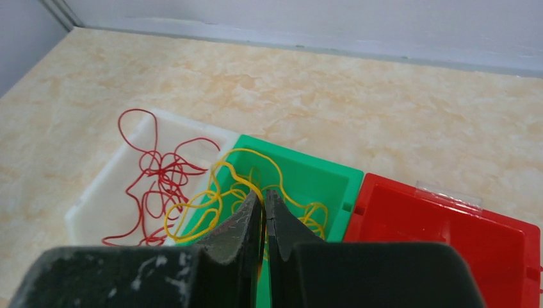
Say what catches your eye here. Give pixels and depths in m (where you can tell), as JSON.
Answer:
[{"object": "red bin", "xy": [456, 228], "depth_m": 0.213}, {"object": "clear tag holder", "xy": [448, 193]}]

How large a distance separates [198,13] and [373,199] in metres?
0.460

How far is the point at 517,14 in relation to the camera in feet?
1.056

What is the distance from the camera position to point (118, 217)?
0.996ft

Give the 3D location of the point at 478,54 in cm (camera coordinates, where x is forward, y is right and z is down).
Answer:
(37.0, 28.0, -13.6)

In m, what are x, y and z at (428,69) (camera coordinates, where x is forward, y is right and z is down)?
(0.375, 0.215, -0.118)

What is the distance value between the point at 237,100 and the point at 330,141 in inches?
5.93

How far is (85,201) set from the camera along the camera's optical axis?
265 millimetres

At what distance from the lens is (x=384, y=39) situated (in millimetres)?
407

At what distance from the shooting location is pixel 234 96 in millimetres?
411

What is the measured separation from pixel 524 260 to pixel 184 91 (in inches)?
16.94

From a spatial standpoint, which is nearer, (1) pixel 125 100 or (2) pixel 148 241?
(2) pixel 148 241

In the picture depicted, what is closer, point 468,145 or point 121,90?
point 468,145

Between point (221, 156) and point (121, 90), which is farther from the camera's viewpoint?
point (121, 90)

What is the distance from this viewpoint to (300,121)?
14.40 inches

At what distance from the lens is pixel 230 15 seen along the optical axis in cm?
47.8

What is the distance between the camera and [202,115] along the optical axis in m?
0.401

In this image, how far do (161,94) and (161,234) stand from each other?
0.234 metres
